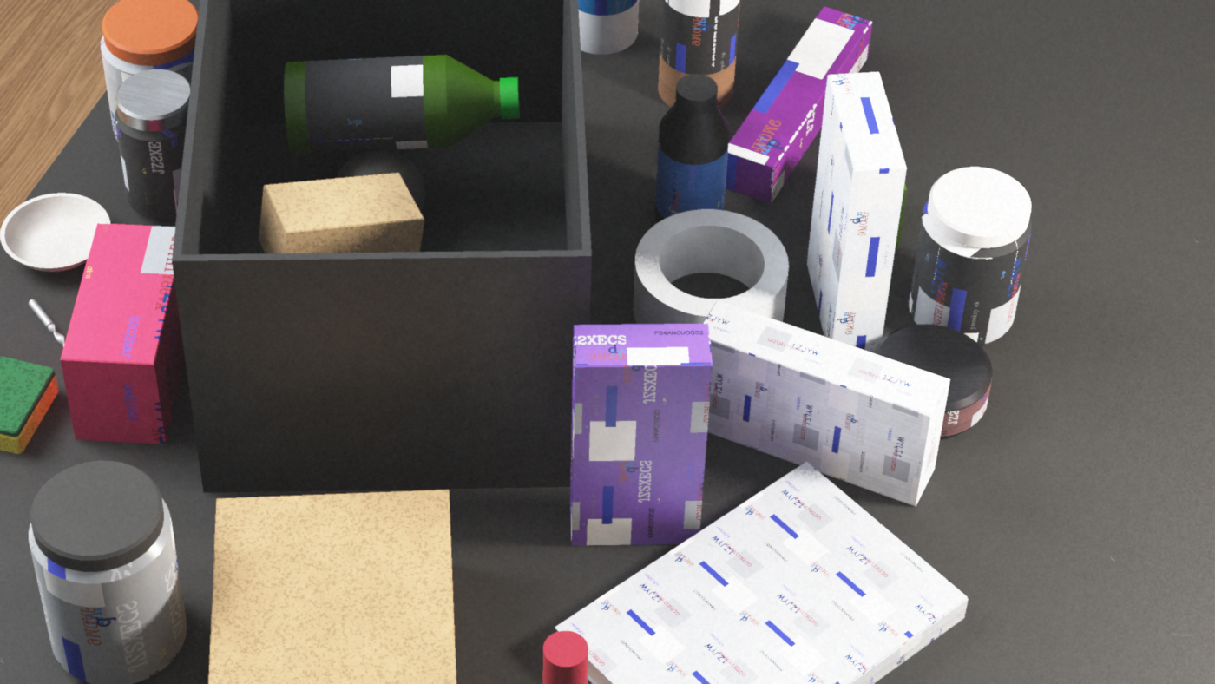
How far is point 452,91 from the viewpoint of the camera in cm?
185.9

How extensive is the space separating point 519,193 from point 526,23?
12.9 cm

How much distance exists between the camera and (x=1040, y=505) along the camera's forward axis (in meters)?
1.762

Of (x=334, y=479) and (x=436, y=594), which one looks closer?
(x=436, y=594)

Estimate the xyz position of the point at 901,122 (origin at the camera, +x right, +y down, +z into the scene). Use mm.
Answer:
(232, -173, 2035)

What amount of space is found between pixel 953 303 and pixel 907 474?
0.154m

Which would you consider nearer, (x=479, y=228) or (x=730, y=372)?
(x=730, y=372)

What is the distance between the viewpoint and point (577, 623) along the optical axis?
5.434 ft

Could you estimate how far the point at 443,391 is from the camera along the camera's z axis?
1690 mm

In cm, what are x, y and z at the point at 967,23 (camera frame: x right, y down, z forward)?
(29.6, -26.3, 212.3)

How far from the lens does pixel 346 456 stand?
1.732 meters

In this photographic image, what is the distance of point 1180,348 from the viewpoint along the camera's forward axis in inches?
73.60

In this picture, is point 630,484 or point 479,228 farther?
point 479,228

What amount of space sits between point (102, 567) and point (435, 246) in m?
0.458

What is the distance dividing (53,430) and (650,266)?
0.435 m

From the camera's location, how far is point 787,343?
1.735 meters

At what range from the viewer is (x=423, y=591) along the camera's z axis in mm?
1600

